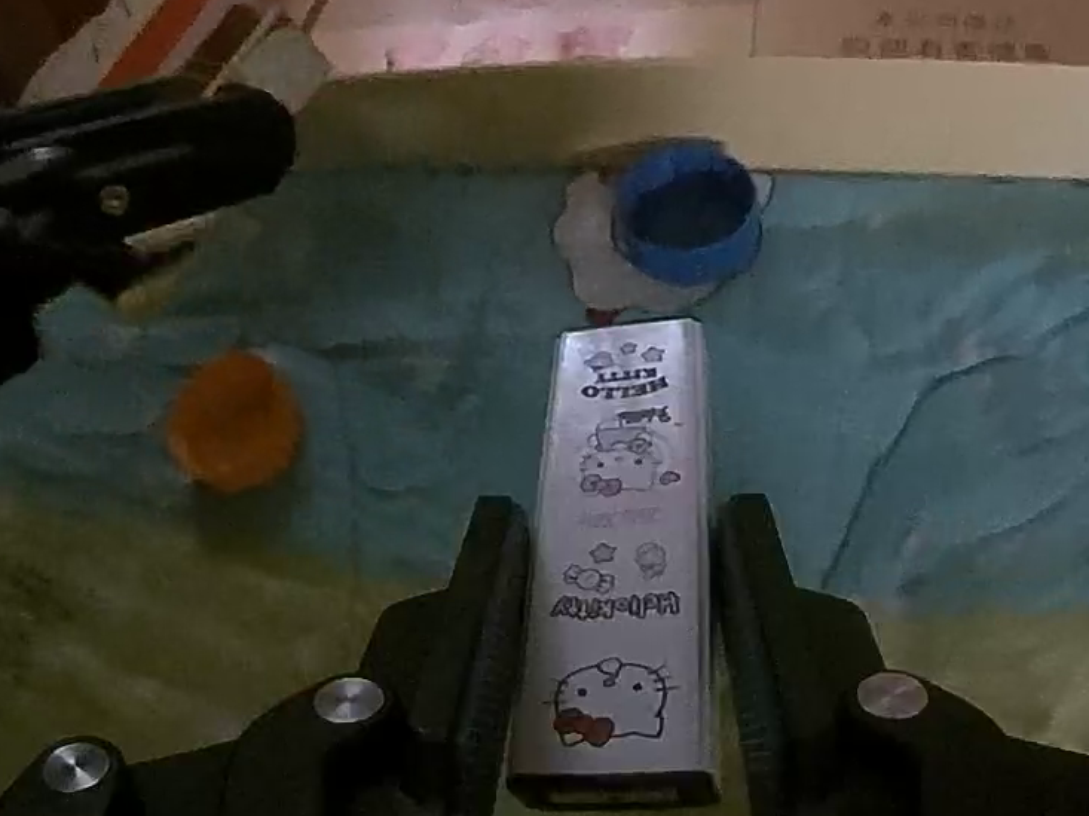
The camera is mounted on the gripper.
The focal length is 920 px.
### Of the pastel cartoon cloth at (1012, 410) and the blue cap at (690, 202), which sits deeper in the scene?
The blue cap is deeper.

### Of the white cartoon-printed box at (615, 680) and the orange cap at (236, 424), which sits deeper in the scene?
The orange cap is deeper.

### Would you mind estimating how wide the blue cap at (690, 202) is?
About 31 millimetres, judging by the image.

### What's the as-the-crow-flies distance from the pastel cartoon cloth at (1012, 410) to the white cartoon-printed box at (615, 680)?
They're about 97 millimetres apart.

